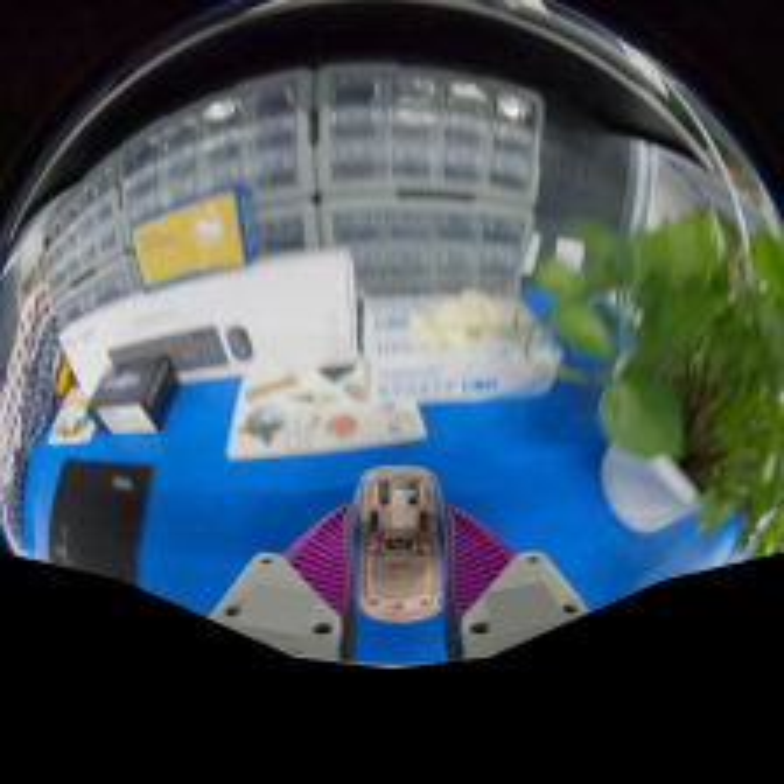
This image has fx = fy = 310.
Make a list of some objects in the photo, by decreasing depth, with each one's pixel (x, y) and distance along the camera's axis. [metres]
1. white sticker sheet: [278, 414]; 0.326 m
2. white flower: [470, 316]; 0.307 m
3. yellow blue box: [208, 232]; 0.243 m

